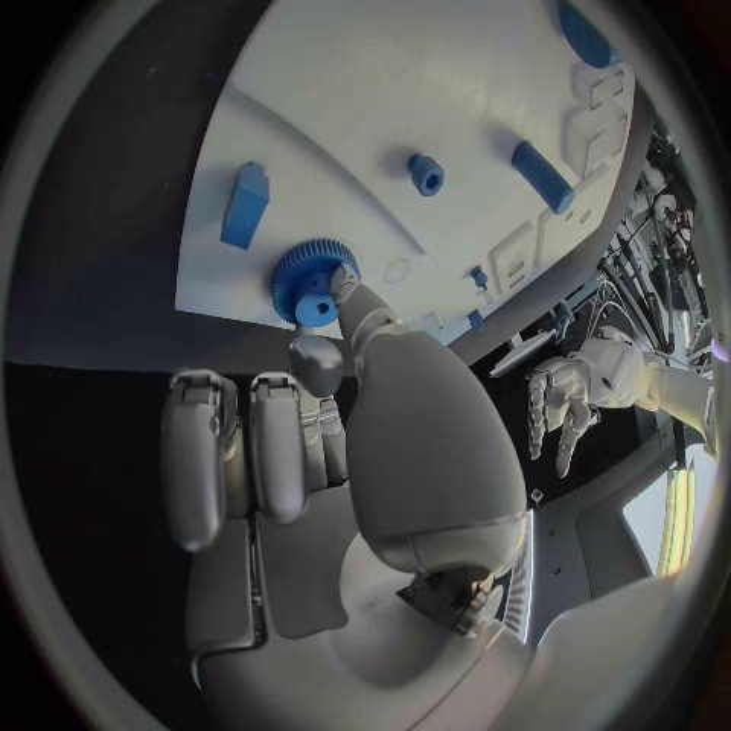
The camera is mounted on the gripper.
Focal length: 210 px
What's the distance from my viewpoint to the spot at pixel column 478, row 198 in millimeters? Roughly is fine. Digits only.
100

Where along the depth axis is the gear at column 305, row 276, counting from the camera in millimeters? Roughly is fine. Digits only.
118

Could you estimate how far the spot at pixel column 436, row 206 is from the camera in millimeters? Roughly is fine. Digits only.
99

camera to the spot at pixel column 290, row 305 distance pls
Use millimeters. Roughly is fine. Digits only.
132

Estimate depth: the spot at pixel column 322, row 171. Use millimeters. Roughly is fine. Digits only.
77

